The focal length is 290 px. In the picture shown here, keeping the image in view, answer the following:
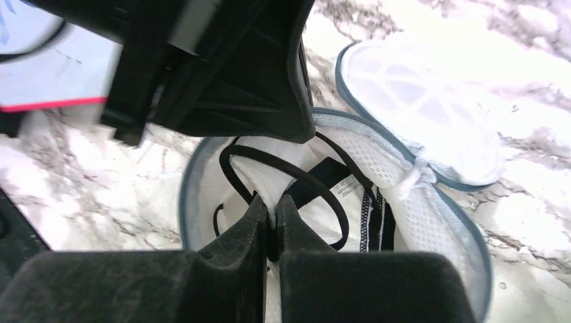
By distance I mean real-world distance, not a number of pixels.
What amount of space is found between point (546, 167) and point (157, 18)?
13.26 inches

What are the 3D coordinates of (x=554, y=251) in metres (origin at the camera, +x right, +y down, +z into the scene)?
(0.233, 0.077, 0.252)

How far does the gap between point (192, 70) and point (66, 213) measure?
0.992ft

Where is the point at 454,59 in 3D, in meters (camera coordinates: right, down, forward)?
(0.171, -0.107, 0.296)

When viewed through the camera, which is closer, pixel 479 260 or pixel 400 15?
pixel 479 260

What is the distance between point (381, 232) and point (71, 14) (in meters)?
0.183

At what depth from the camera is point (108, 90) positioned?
8.8cm

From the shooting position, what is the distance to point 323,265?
0.033m

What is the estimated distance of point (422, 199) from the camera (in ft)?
0.569

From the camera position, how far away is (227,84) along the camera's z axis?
0.114 metres

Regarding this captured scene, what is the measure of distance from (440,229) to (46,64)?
0.367 metres

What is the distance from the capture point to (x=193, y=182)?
0.579ft

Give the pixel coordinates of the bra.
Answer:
[323,176]

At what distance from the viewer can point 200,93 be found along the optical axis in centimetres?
10.8

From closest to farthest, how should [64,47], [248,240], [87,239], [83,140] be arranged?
[248,240] → [64,47] → [87,239] → [83,140]

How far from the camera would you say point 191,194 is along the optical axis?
0.176 m

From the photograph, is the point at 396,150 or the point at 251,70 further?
the point at 396,150

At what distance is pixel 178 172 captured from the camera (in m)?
0.300
